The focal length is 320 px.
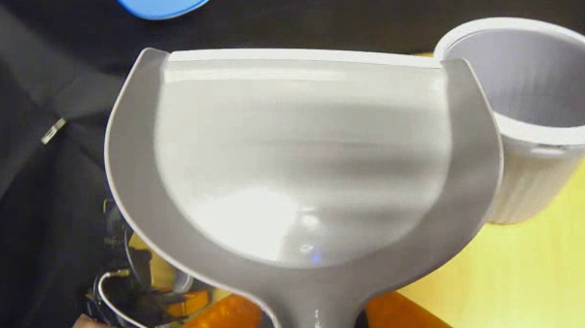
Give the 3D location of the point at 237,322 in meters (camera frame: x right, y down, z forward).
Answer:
(-0.021, 0.067, 0.101)

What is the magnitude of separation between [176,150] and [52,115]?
65.9 cm

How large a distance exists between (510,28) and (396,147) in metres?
0.273

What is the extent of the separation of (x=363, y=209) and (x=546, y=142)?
14.8 centimetres

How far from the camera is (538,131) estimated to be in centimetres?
17.2

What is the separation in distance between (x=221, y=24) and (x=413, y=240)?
0.586 meters

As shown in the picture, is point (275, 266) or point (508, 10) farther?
point (508, 10)

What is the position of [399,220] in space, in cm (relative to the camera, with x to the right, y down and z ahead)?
(5.6, 3.5, 15.5)

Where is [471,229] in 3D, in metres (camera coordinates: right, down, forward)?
(0.078, 0.034, 0.118)

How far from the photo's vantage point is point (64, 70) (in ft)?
1.909

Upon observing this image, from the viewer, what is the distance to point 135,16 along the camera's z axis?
0.532m

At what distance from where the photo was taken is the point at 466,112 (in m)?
0.154

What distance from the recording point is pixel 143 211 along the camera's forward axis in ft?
0.431

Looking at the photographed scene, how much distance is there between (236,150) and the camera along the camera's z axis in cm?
16.9

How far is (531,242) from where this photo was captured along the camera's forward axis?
0.301m

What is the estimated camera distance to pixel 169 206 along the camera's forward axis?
154 mm

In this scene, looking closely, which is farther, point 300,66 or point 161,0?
point 161,0

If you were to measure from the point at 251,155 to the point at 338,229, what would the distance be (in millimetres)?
64

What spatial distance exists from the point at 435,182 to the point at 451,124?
4.0cm

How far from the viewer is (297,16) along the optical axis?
0.524m

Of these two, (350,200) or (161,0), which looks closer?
(350,200)
